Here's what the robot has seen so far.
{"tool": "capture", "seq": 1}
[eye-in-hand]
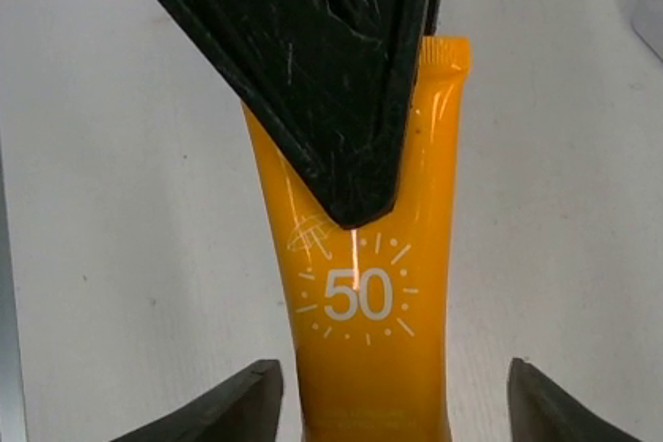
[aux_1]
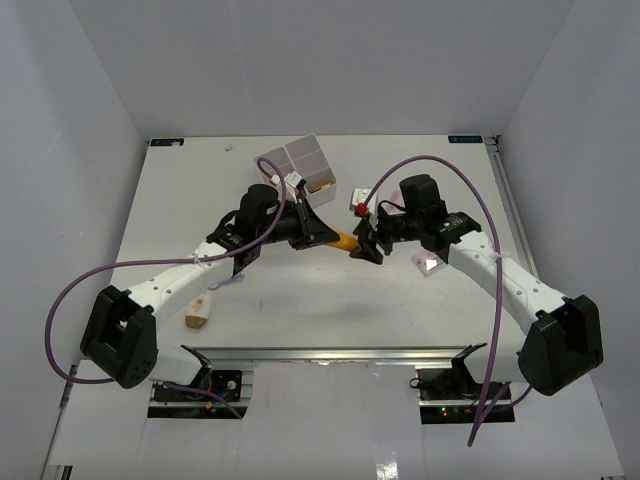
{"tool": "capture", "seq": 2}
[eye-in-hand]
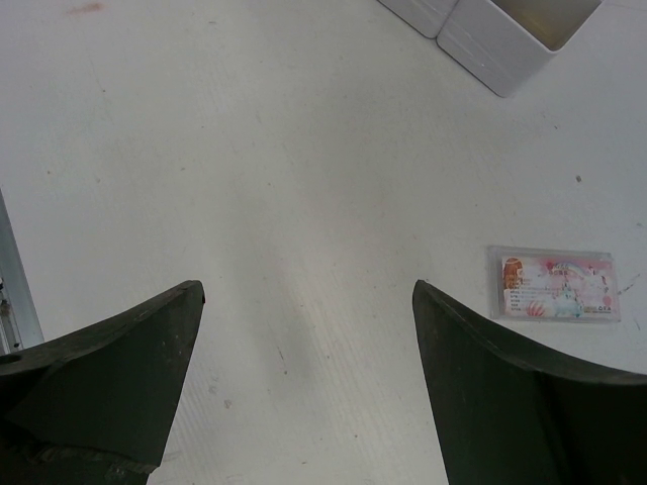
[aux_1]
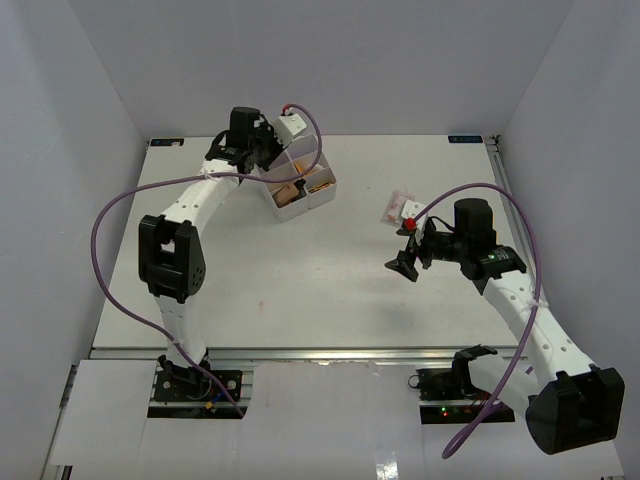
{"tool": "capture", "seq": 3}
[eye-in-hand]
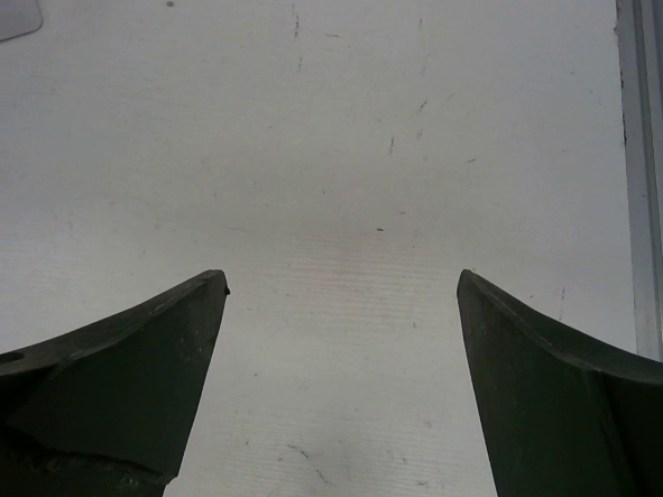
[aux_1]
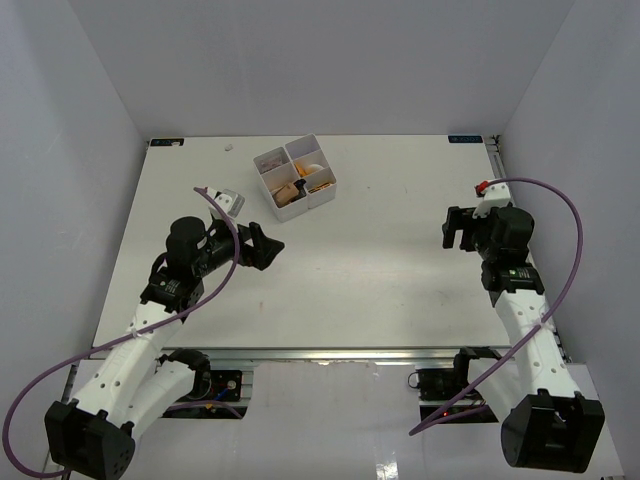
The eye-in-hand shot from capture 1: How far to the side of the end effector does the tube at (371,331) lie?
Estimate: 0.3 centimeters left.
